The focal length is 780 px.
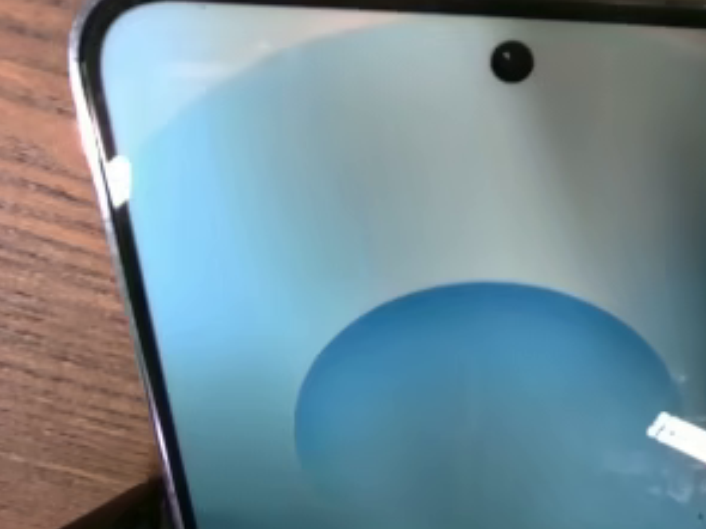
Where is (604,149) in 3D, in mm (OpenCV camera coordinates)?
(22, -10, 64)

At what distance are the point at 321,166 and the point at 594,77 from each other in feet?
0.08

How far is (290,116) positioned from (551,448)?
0.04m

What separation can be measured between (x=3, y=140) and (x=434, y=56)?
4.3cm

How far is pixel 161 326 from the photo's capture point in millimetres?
82

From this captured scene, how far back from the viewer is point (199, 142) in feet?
0.23

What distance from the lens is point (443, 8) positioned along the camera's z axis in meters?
0.06

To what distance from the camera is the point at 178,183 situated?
0.07 meters

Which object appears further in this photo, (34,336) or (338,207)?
(34,336)

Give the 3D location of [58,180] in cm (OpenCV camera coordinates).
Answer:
(-2.8, -0.8, 8.3)

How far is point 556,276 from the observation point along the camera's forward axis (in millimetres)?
71

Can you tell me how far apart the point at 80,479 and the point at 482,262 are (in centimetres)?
6.1

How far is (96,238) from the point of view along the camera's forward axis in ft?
0.28

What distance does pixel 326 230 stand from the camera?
0.240 ft

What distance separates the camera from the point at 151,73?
0.07 metres

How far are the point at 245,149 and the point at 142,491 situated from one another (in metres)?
0.04

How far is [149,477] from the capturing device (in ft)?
0.34

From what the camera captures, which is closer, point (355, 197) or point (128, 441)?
point (355, 197)

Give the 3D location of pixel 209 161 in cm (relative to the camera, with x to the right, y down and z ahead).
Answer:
(-1.2, -0.9, 7.2)
